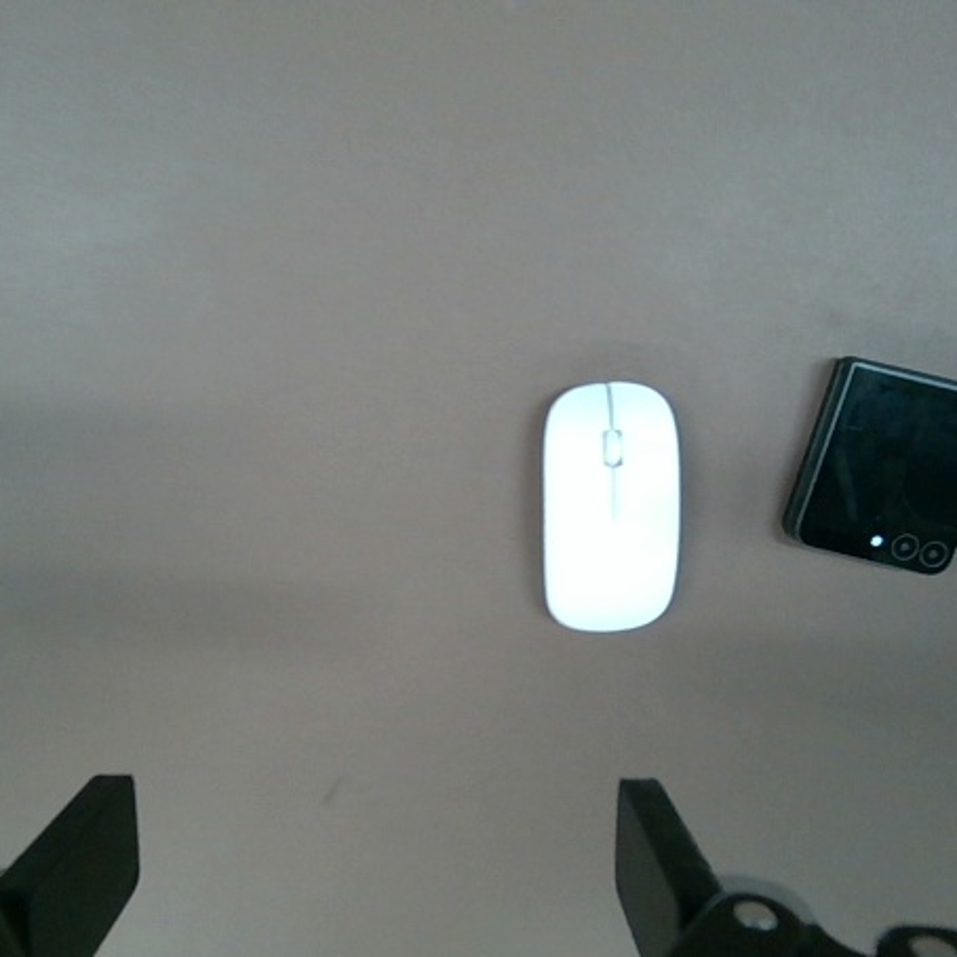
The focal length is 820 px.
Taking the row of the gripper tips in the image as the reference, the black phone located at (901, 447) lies above it.
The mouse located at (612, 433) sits 13.5 inches from the camera.
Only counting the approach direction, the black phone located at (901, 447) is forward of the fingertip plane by 7.6 inches.
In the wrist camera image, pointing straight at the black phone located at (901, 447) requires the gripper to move up.
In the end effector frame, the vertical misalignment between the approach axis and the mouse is 3.2 inches up.
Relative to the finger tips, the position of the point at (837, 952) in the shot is lower.
